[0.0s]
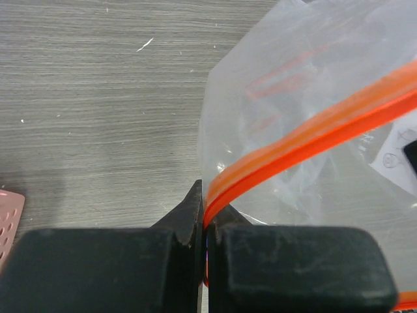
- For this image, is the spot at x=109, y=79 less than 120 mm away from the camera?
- no
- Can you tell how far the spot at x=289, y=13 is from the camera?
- approximately 338 mm
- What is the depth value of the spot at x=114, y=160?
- approximately 294 mm
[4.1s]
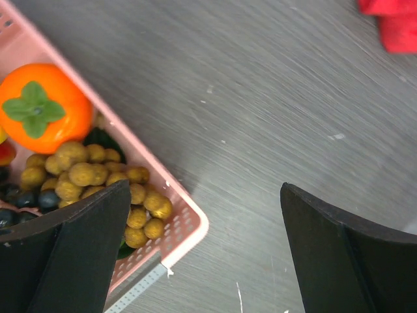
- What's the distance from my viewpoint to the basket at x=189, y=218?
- approximately 278 mm
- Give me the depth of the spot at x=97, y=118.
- approximately 291 mm
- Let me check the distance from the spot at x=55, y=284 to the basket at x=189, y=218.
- approximately 207 mm
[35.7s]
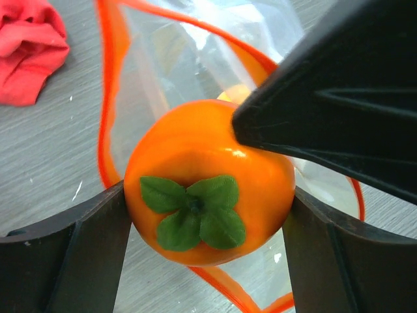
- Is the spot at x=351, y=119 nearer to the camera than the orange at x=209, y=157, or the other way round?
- the spot at x=351, y=119
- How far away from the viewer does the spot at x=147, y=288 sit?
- approximately 269 mm
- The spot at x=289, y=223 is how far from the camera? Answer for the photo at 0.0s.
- approximately 341 mm
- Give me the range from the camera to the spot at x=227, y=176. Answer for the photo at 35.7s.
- approximately 101 mm
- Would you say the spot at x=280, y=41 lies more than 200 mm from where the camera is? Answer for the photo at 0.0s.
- yes
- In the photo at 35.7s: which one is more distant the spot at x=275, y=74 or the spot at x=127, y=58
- the spot at x=127, y=58
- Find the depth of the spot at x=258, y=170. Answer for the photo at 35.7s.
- approximately 102 mm
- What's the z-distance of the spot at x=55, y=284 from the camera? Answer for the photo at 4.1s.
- approximately 75 mm
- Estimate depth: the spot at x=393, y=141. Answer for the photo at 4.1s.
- approximately 364 mm
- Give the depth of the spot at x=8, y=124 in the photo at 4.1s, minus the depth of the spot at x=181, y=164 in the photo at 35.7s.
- 128 mm
